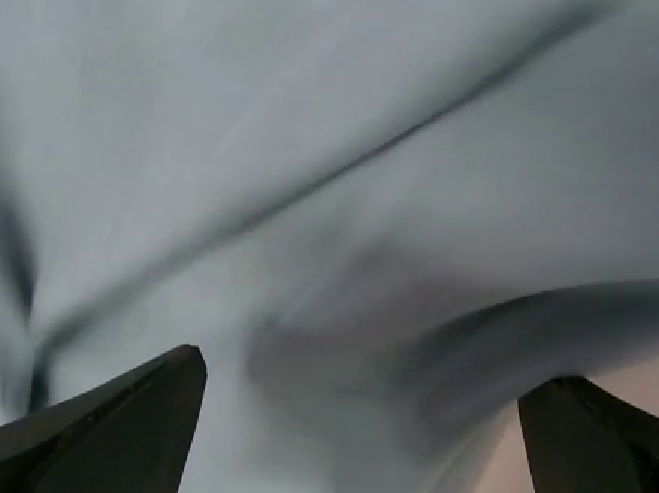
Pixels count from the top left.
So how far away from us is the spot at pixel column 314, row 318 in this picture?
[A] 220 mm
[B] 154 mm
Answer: [B] 154 mm
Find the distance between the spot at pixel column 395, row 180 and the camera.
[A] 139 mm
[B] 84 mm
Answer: [A] 139 mm
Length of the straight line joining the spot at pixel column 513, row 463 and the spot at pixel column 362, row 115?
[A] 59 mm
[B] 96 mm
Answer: [B] 96 mm
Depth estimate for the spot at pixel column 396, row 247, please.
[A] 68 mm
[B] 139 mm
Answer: [B] 139 mm
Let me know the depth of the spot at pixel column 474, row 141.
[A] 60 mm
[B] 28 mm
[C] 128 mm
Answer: [C] 128 mm
